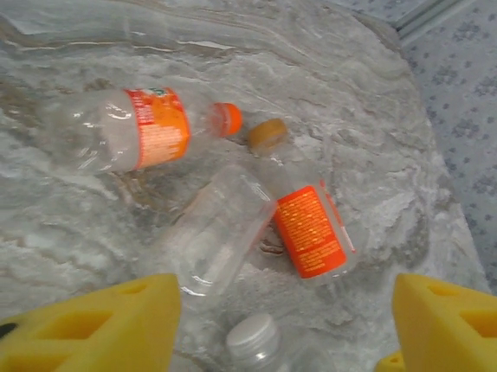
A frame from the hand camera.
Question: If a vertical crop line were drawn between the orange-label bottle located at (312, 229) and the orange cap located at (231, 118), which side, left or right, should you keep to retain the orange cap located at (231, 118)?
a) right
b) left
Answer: b

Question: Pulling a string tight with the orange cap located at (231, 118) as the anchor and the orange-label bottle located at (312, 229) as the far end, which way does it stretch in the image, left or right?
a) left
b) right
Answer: b

